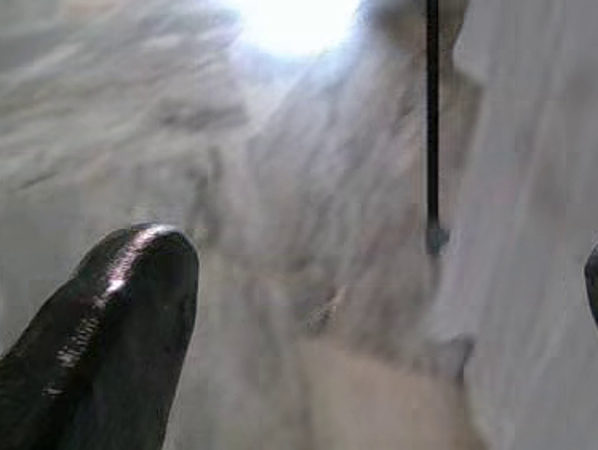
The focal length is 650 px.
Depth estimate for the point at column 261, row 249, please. Roughly 106.5 centimeters.
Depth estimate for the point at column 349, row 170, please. Roughly 115.7 centimeters.
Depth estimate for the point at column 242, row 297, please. Roughly 100.8 centimeters.
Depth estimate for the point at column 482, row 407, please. Roughly 78.4 centimeters.
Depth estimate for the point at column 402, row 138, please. Roughly 119.3 centimeters.
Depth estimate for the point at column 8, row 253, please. Roughly 113.4 centimeters.
